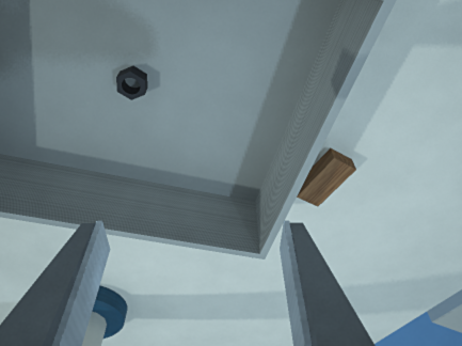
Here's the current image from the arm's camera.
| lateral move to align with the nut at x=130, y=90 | 2.2 in to the left |
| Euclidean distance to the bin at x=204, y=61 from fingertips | 5.9 in |
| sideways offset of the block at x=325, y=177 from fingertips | 3.7 in to the right |
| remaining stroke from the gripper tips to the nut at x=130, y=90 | 5.7 in |
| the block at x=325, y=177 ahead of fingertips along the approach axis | 5.4 in |
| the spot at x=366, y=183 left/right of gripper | right |
